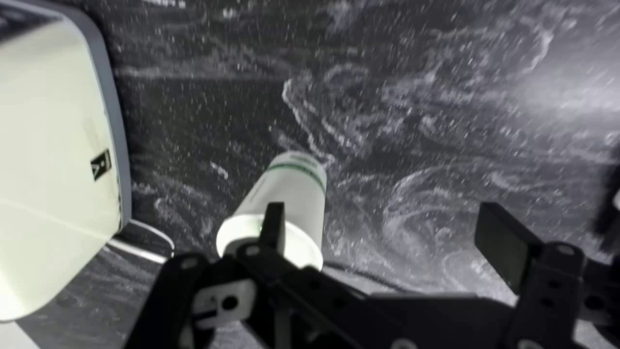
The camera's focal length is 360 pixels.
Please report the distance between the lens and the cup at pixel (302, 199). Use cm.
It's 29.8 centimeters away.
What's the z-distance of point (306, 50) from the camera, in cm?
Maybe 29.3 centimeters.
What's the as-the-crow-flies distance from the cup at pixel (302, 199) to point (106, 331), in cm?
Around 60.7 centimeters.
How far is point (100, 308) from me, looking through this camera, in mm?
Its depth is about 625 millimeters.
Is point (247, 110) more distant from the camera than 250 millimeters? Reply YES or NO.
YES
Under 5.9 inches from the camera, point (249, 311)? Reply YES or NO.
YES
